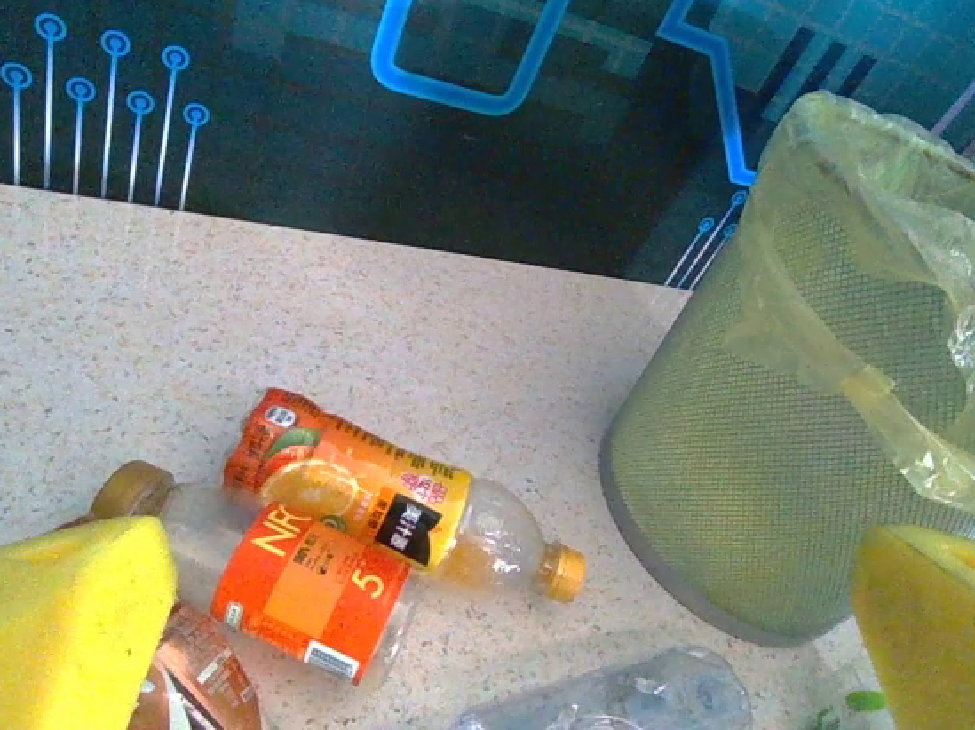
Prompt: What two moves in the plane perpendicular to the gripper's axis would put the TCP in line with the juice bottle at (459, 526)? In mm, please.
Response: left 27 and down 197

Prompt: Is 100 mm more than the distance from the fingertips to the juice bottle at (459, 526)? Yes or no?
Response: no

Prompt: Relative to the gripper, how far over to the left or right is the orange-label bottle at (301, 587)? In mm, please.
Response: left 93

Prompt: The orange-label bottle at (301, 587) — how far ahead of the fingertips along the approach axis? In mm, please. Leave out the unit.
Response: 146

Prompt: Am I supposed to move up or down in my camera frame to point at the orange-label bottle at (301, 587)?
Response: down

